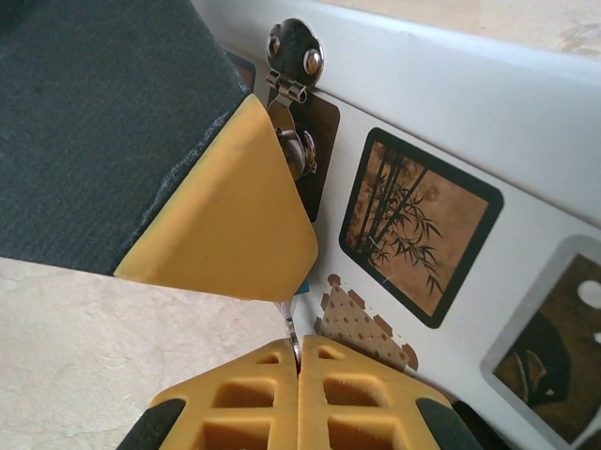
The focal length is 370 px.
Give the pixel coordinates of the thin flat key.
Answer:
(291,330)

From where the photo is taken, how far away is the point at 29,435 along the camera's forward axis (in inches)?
8.56

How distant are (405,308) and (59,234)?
0.059 metres

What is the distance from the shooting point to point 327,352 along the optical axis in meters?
0.084

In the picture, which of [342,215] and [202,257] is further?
[342,215]

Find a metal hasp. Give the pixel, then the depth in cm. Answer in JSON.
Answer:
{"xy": [293, 58], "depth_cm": 8.0}

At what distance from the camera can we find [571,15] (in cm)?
32.6

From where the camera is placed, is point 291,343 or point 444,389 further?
point 291,343

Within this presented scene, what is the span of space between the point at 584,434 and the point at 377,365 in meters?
0.035

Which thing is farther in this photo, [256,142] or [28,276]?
[28,276]

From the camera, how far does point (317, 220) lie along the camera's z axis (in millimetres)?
91

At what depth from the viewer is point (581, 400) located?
0.047 m

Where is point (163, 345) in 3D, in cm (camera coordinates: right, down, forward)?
(-8.4, 7.7, 23.0)

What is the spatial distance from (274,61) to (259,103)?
2.9 cm

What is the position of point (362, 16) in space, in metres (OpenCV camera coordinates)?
(0.011, -0.035, 0.063)

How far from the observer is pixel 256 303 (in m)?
0.231

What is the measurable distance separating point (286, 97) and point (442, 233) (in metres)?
0.049

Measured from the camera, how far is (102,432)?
0.206 m

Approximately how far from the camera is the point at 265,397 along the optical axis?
0.241 ft
